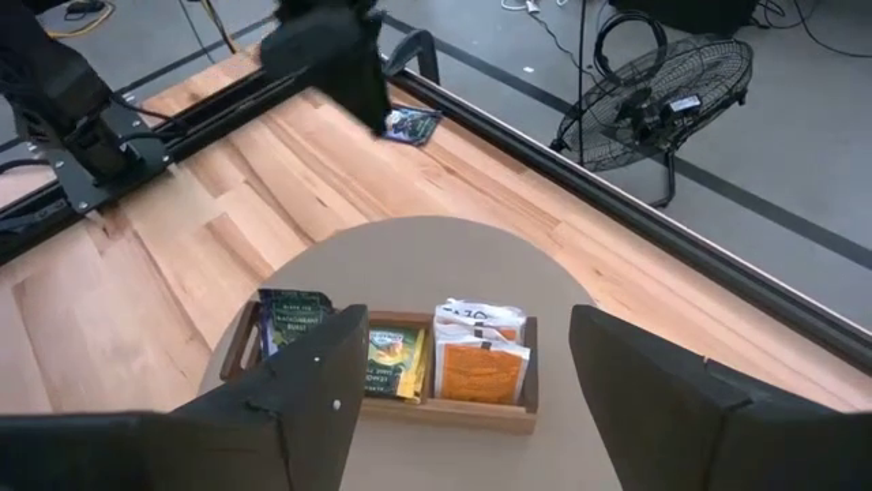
Horizontal and vertical move so the jaws point at the brown wooden tray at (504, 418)? Answer: right 4.2 cm, down 17.3 cm
In the approach direction, what's the distance between the fingertips and the brown wooden tray? Answer: 16.1 cm
